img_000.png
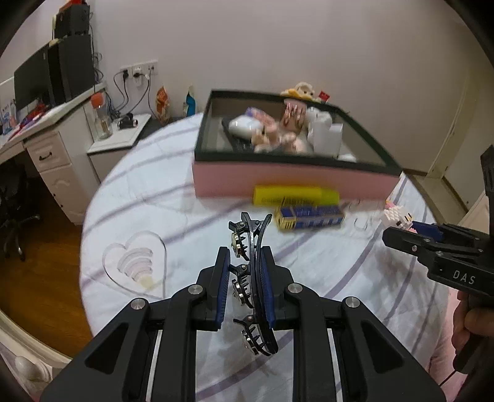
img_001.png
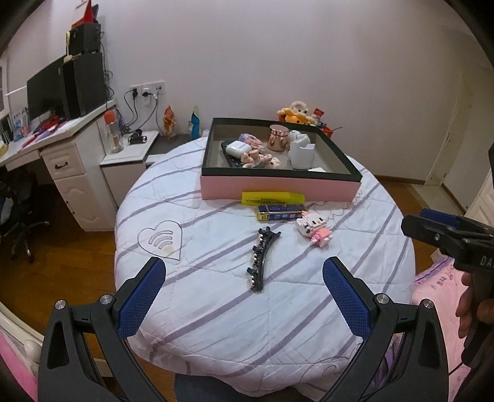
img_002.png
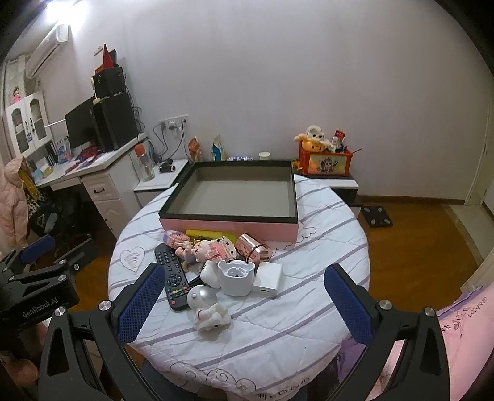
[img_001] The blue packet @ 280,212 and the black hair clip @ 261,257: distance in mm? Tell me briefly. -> Straight-line distance, the blue packet @ 280,212 to the black hair clip @ 261,257: 83 millimetres.
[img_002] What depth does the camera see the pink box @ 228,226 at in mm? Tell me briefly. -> The depth of the pink box @ 228,226 is 358 millimetres.
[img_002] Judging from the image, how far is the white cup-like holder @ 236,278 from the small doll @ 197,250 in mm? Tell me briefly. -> The distance separating the white cup-like holder @ 236,278 and the small doll @ 197,250 is roughly 89 millimetres.
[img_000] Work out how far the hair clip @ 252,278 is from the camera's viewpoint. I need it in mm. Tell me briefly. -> The camera sees the hair clip @ 252,278 at a depth of 102 millimetres.
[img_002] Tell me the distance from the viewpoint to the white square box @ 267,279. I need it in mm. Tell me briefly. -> Relative to the camera, the white square box @ 267,279 sits at a depth of 278 millimetres.
